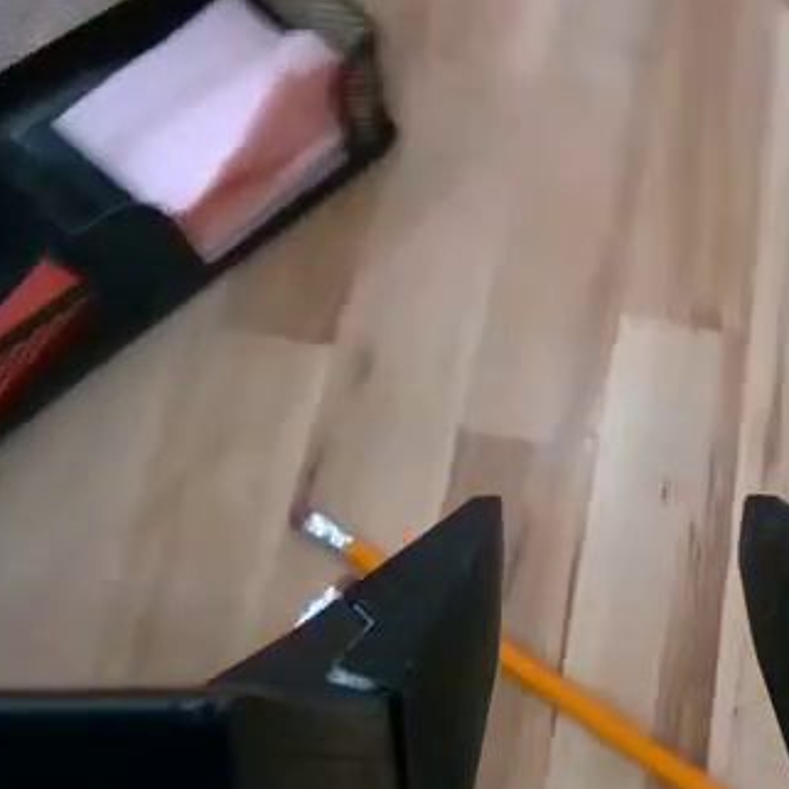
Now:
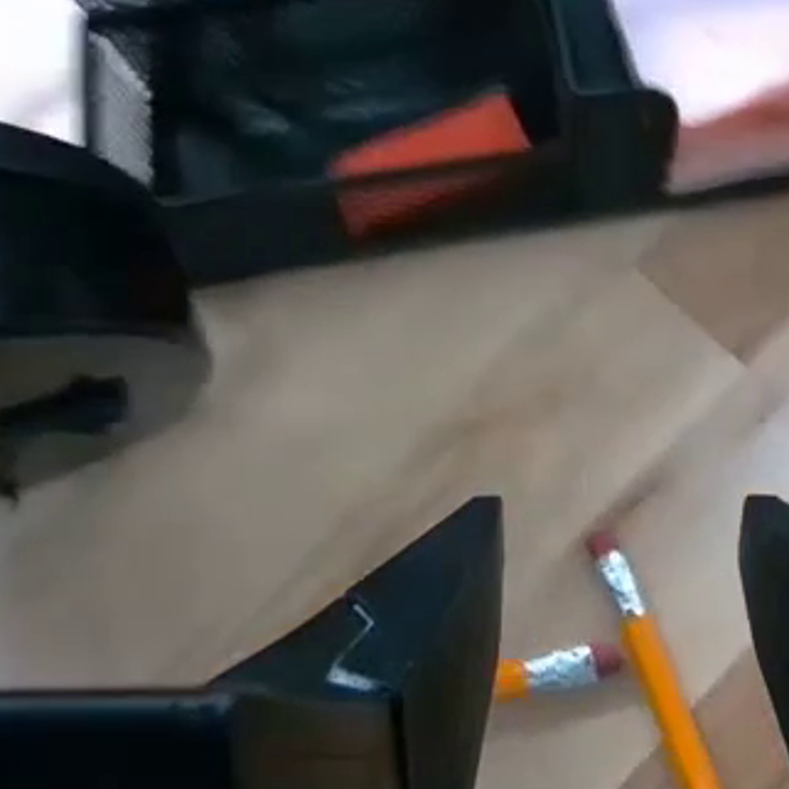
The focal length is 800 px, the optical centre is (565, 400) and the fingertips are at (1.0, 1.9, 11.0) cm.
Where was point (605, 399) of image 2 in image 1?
[252, 421]
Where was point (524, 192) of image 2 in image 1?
[106, 316]
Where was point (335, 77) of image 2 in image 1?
out of view
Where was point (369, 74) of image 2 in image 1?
out of view
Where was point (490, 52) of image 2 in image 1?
[16, 233]
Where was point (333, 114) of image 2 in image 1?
out of view
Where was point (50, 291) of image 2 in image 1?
out of view
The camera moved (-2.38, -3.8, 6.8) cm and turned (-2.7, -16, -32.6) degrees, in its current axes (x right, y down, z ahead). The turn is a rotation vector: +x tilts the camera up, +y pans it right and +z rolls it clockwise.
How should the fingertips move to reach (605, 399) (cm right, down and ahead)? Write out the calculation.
Same point in image 1: (252, 421)
Lens distortion: small
With the camera's turn undone = (252, 421) rotated by (2.7, 16, 32.6) degrees = (523, 283)
Shift in y = 283 - 399 = -116 px
Pixels from centre = 283 - 400 = -117 px
Depth = (focal length · move down - pixels from centre · move ahead) / shift = (800 · (-3.8) - (-117) · 6.8) / (-116) = (-3040 - (-795.6)) / (-116) = -2244.4 / (-116) = 19.3 cm
Right of the camera = (x - centre x) · depth / focal length = (605 - 565) · 19.3 / 800 = 1.0 cm
Down from the camera = (y - centre y) · depth / focal length = (399 - 400) · 19.3 / 800 = 0.0 cm
From the fingertips = (right, down, depth) - fingertips = (1.0, 0.0, 19.3) - (1.0, 1.9, 11.0) = (0.0, -1.9, 8.3) cm
Between the fingers? no
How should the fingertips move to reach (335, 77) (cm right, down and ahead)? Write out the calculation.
Same point in image 1: out of view, so can't triangulate
Estimated depth ≈ 19.8 cm
Right of the camera = (x - centre x) · depth / focal length = (335 - 565) · 19.8 / 800 = -5.7 cm
Down from the camera = (y - centre y) · depth / focal length = (77 - 400) · 19.8 / 800 = -8.0 cm
From the fingertips = (right, down, depth) - fingertips = (-5.7, -8.0, 19.8) - (1.0, 1.9, 11.0) = (-6.7, -9.9, 8.8) cm
Between the fingers? no
